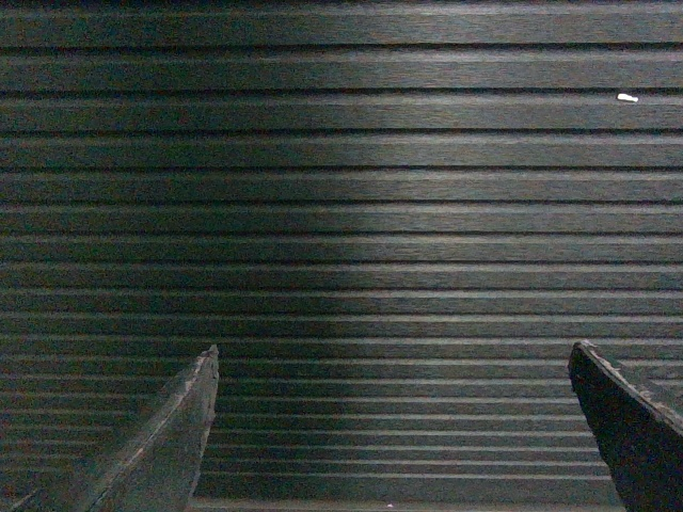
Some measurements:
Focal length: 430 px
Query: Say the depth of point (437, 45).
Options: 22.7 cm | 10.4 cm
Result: 22.7 cm
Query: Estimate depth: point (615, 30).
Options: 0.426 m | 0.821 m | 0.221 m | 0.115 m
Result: 0.221 m
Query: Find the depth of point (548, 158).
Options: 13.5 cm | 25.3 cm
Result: 25.3 cm
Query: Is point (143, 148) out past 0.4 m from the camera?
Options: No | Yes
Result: No
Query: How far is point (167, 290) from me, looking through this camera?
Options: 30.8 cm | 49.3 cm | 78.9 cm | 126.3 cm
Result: 30.8 cm
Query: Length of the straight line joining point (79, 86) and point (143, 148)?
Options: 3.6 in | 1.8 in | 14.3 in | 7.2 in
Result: 1.8 in
